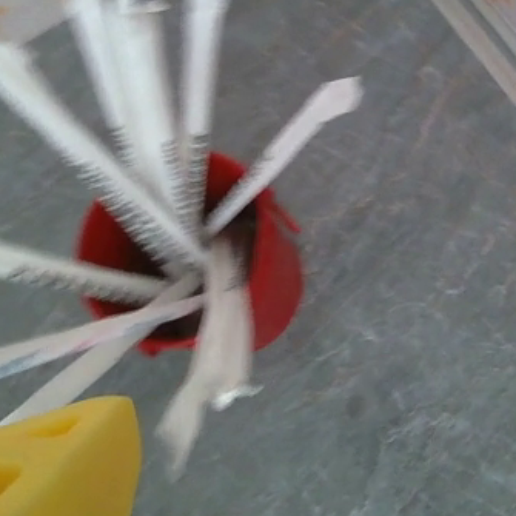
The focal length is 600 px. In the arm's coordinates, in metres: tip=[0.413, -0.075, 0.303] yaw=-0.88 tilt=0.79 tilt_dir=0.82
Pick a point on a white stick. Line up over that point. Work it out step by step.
White stick: pixel (338, 96)
Spot straight below the gripper: (397, 411)
Offset right in the picture ≈ -0.013 m
Offset up in the picture ≈ 0.110 m
Picture right, in the arm's axes = (cos(yaw), sin(yaw)) = (cos(-0.88), sin(-0.88)) = (0.637, -0.771)
Picture up, in the arm's axes = (-sin(yaw), cos(yaw)) = (0.771, 0.637)
Move = offset right × picture right + offset up × picture up = -0.013 × (0.637, -0.771) + 0.110 × (0.771, 0.637) = (0.077, 0.080) m
Target = tip + move = (0.413, -0.075) + (0.077, 0.080) = (0.490, 0.005) m
Distance to move = √(0.077² + 0.080²) = 0.111 m
Lined up before the move (within 0.02 m)? 0.111 ≥ 0.02, so no
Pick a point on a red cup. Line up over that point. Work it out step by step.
Red cup: pixel (105, 245)
Spot straight below the gripper: (397, 411)
Offset right in the picture ≈ -0.142 m
Offset up in the picture ≈ 0.080 m
Picture right, in the arm's axes = (cos(yaw), sin(yaw)) = (cos(-0.88), sin(-0.88)) = (0.637, -0.771)
Picture up, in the arm's axes = (-sin(yaw), cos(yaw)) = (0.771, 0.637)
Move = offset right × picture right + offset up × picture up = -0.142 × (0.637, -0.771) + 0.080 × (0.771, 0.637) = (-0.029, 0.160) m
Target = tip + move = (0.413, -0.075) + (-0.029, 0.160) = (0.384, 0.085) m
Distance to move = √((-0.029)² + 0.160²) = 0.163 m
Lined up before the move (within 0.02 m)? 0.163 ≥ 0.02, so no
